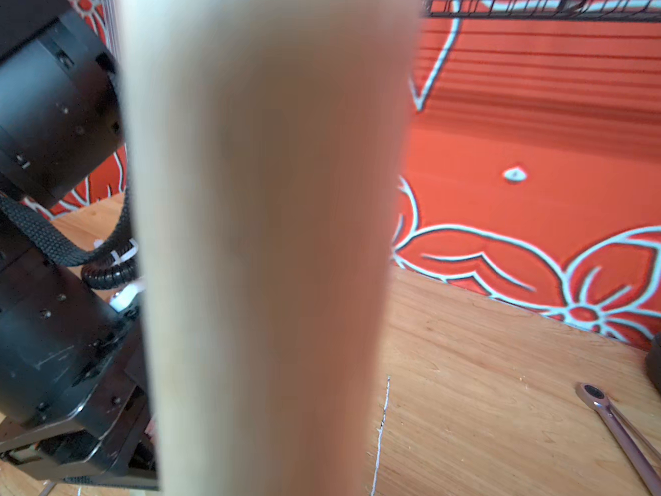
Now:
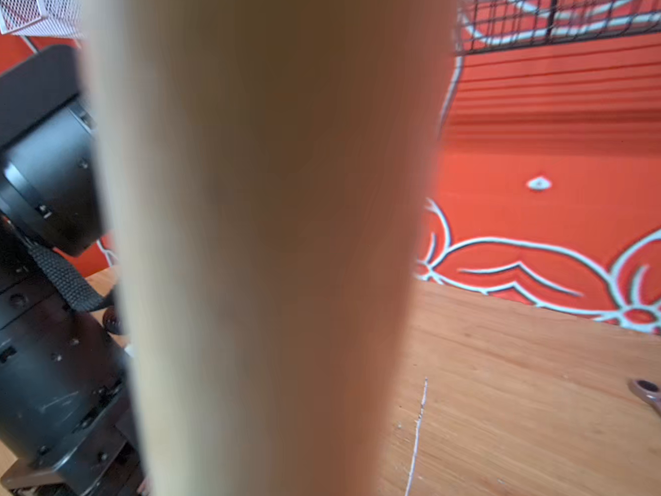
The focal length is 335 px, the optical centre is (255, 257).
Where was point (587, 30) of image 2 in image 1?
[598, 9]
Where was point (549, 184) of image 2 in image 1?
[524, 176]
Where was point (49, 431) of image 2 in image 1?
moved
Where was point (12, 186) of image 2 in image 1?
moved
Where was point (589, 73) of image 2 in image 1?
[588, 59]
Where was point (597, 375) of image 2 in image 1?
[548, 377]
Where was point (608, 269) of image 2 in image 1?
[564, 268]
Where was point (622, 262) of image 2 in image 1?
[578, 262]
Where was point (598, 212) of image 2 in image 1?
[567, 211]
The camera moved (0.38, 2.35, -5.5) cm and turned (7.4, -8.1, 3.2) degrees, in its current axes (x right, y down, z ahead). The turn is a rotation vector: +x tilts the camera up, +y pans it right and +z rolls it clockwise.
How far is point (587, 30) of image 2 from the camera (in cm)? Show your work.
In image 1: (598, 9)
Lens distortion: small, but non-square pixels can throw off triangulation
Depth ≈ 33.1 cm
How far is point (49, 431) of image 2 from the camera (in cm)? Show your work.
In image 1: it moved, so can't triangulate
Depth ≈ 13.3 cm
